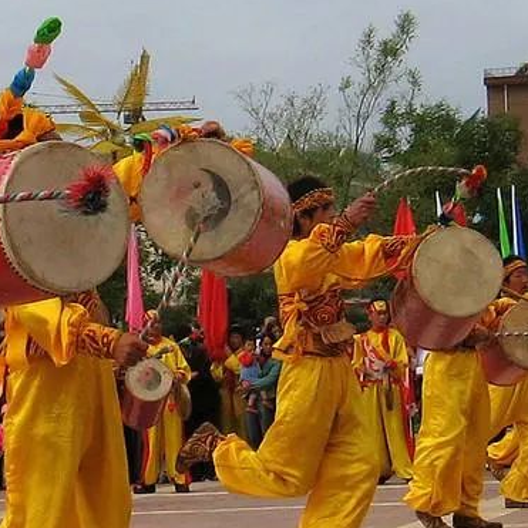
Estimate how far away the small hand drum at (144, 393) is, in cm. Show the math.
Opposite edges: (147, 357), (147, 428)
Real size ≈ 38.2 cm
Size in pixels = 428 - 357 = 71 px
Focal length ≈ 1950 px
Distance = focal length · real size / size in pixels = 1950 · 38.2 / 71 = 1049.2 cm
